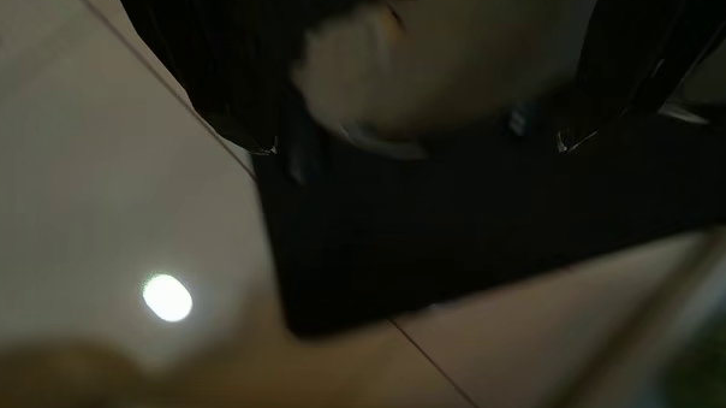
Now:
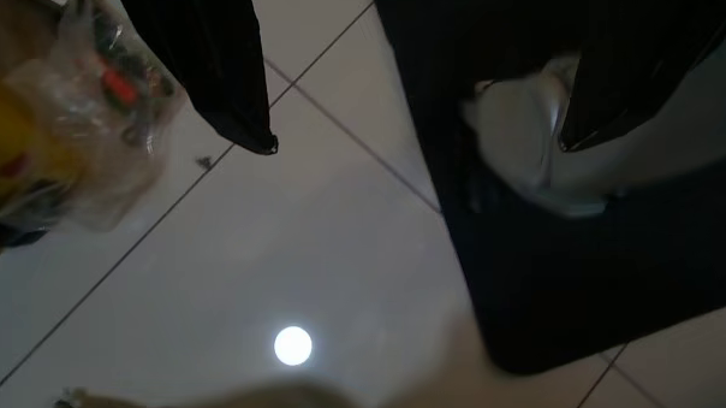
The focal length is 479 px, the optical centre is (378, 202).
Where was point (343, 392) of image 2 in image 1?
[125, 351]
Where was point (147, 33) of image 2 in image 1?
on the gripper
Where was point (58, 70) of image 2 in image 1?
out of view
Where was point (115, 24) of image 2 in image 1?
out of view
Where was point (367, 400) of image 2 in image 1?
[150, 358]
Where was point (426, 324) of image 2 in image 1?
[222, 285]
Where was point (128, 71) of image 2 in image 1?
out of view
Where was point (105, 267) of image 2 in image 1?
out of view
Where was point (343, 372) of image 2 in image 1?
[127, 330]
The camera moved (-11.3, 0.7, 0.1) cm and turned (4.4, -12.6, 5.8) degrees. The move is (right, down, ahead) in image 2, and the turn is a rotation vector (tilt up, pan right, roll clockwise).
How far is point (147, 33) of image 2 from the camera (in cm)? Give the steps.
Same point in image 1: it moves with the camera, so can't triangulate
Estimated depth ≈ 7.4 cm
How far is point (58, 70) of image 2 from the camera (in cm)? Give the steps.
Same point in image 1: out of view, so can't triangulate
Estimated depth ≈ 55.4 cm
